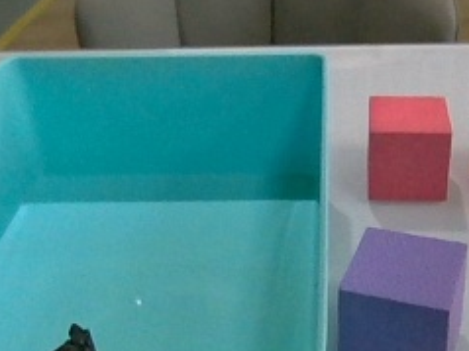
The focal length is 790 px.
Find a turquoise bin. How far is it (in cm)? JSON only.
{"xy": [132, 199], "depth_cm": 58.5}
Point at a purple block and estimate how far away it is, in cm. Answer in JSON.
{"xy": [401, 289], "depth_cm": 40.2}
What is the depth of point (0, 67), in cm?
54.6
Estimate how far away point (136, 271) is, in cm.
51.3
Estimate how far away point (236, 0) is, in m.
1.015
